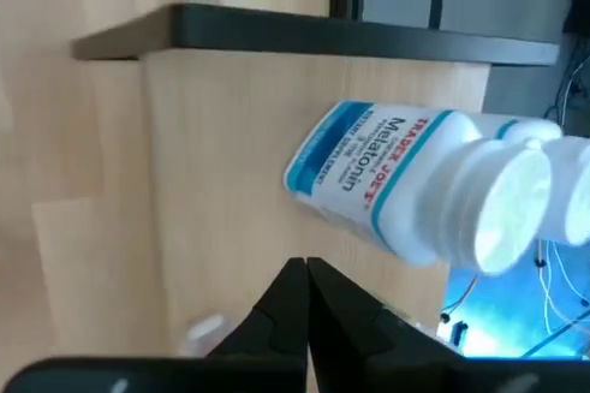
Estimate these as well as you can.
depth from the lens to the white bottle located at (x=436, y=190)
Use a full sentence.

The range from the camera to the white bottle located at (x=436, y=190) is 4.5 inches.

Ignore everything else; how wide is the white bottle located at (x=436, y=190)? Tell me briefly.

The white bottle located at (x=436, y=190) is roughly 1.9 inches across.

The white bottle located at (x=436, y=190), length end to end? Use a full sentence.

The physical length of the white bottle located at (x=436, y=190) comes to roughly 3.4 inches.

